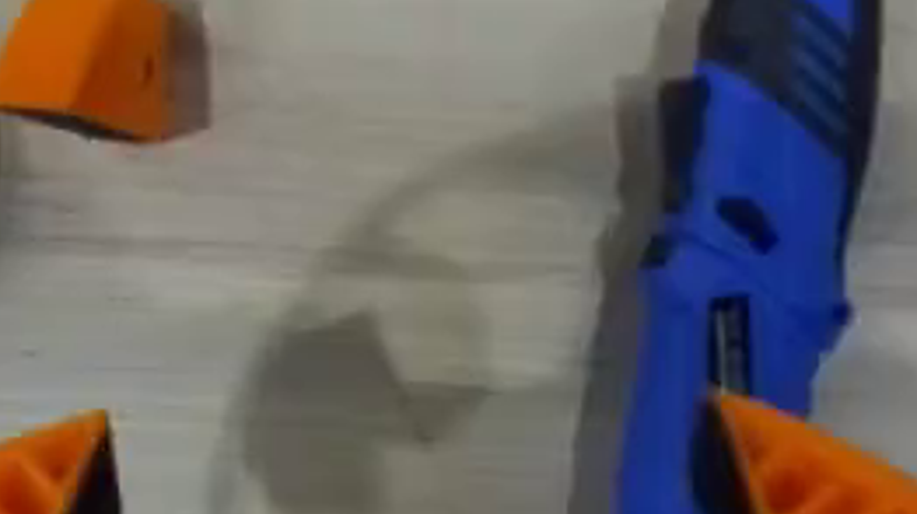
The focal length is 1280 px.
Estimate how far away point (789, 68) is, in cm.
31.7
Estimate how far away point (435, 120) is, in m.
0.359
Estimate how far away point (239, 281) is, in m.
0.367
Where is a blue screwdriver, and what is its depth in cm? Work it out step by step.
Pixel: (743, 183)
Edge pixels: (632, 281), (849, 317)
Span in the image = √((849 − 632)² + (317 − 281)²) = 220 px
Real span ≈ 5.6 cm
Depth = focal length × real span / span in the image = 1280 × 5.6 / 220 = 32.6 cm
